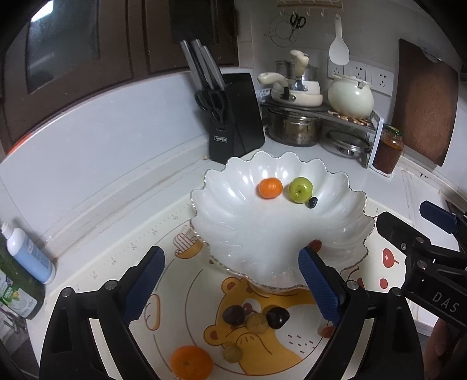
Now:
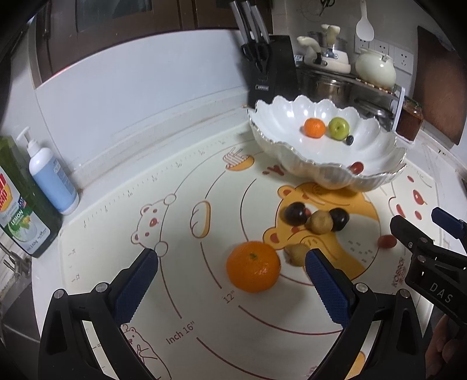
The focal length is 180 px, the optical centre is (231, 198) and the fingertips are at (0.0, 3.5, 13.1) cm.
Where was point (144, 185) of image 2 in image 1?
[105, 267]
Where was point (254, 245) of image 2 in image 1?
[187, 353]
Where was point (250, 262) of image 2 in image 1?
[184, 368]
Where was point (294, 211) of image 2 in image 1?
[230, 315]
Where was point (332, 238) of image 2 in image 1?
[270, 334]
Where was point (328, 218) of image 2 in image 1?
[262, 324]
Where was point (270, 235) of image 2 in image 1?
[210, 332]
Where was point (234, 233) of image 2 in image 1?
[179, 329]
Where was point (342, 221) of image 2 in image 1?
[280, 321]
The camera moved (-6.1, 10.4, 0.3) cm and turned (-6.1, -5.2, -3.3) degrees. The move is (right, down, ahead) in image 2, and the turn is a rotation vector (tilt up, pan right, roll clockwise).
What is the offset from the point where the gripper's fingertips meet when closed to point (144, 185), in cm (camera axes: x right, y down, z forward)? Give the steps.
In image 1: (105, 267)
Lens distortion: too large to triangulate
Estimated depth ~ 27.1 cm
Right of the camera ~ -14.3 cm
Down from the camera ~ -2.2 cm
From the fingertips = (right, down, depth) - fingertips = (-14.3, -2.2, 27.1) - (0.0, 3.5, 13.1) = (-14.3, -5.7, 14.0) cm
Between the fingers? no
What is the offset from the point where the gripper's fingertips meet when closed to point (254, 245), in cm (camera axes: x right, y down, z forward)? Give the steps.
In image 1: (187, 353)
Lens distortion: too large to triangulate
Estimated depth ~ 14.7 cm
Right of the camera = (x - centre x) * depth / focal length = (254 - 231) * 14.7 / 180 = 1.9 cm
Down from the camera = (y - centre y) * depth / focal length = (245 - 198) * 14.7 / 180 = 3.8 cm
From the fingertips = (right, down, depth) - fingertips = (1.9, 3.8, 14.7) - (0.0, 3.5, 13.1) = (1.9, 0.3, 1.6) cm
Between the fingers? maybe
